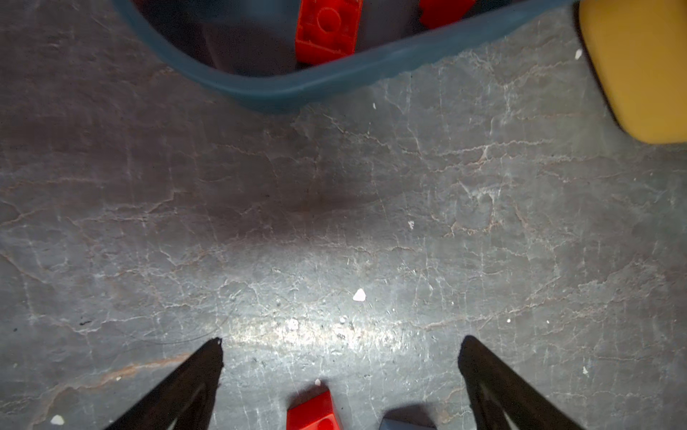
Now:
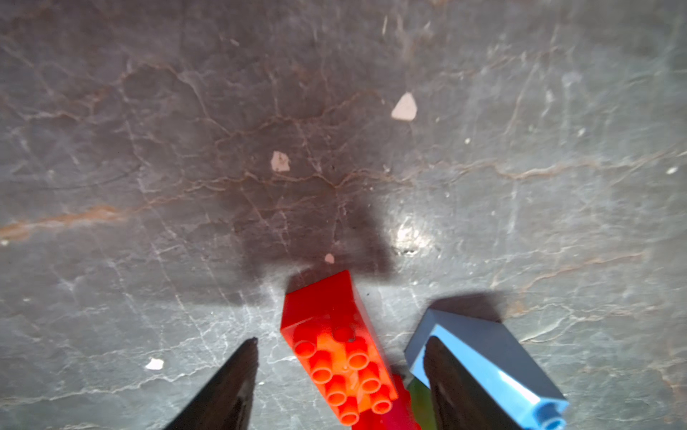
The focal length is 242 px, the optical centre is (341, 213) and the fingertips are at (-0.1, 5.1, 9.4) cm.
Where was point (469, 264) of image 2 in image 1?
[406, 383]
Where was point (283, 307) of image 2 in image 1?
[286, 421]
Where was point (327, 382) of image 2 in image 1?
out of view
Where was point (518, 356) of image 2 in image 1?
out of view
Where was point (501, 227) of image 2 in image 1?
[421, 357]
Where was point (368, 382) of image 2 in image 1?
out of view
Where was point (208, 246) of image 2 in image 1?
[243, 376]
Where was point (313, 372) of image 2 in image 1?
out of view
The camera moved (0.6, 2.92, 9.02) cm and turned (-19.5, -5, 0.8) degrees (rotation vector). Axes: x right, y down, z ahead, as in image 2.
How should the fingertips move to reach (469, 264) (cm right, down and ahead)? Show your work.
In image 1: (406, 383)
Lens distortion: small
Without the rotation = (406, 383) rotated by (19.5, 5, -0.8) degrees = (419, 282)
Disparity in x = 419 - 469 = -50 px
Pixels from centre = 419 - 341 = 78 px
Depth = (focal length * move right - pixels from centre * move ahead) / disparity = (242 * 0.6 - 78 * 9.02) / (-50) = (145.2 - 703.56) / (-50) = -558.36 / (-50) = 11.2 cm
Right of the camera ≈ 6.0 cm
Down from the camera ≈ 2.2 cm
From the fingertips = (right, down, depth) - fingertips = (6.0, 2.2, 11.2) - (-0.1, 5.1, 9.4) = (6.1, -2.9, 1.8) cm
Between the fingers? no
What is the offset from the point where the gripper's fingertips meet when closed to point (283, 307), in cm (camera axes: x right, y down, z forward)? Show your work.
In image 1: (286, 421)
Lens distortion: small
Without the rotation = (286, 421) rotated by (19.5, 5, -0.8) degrees = (318, 306)
Disparity in x = 318 - 283 = 35 px
Pixels from centre = 318 - 341 = -23 px
Depth = (focal length * move right - pixels from centre * move ahead) / disparity = (242 * 0.6 - (-23) * 9.02) / 35 = (145.2 - (-207.46)) / 35 = 352.66 / 35 = 10.1 cm
Right of the camera ≈ -2.4 cm
Down from the camera ≈ 3.7 cm
From the fingertips = (right, down, depth) - fingertips = (-2.4, 3.7, 10.1) - (-0.1, 5.1, 9.4) = (-2.3, -1.4, 0.7) cm
Between the fingers? maybe
